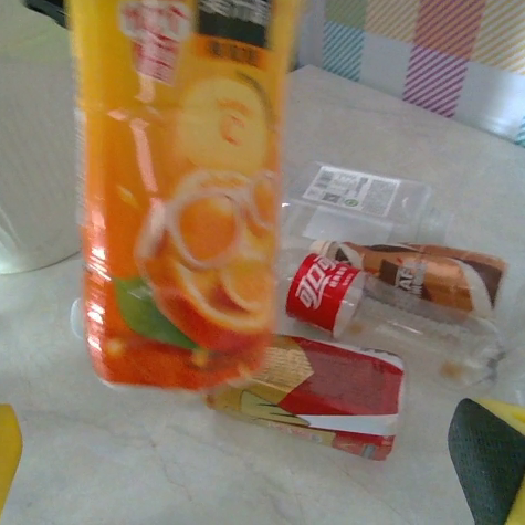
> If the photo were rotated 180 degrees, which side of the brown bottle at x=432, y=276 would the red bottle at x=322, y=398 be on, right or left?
right
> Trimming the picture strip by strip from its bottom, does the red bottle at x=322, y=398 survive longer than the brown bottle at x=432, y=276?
no
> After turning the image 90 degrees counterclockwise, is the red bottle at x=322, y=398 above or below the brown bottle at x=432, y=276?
below
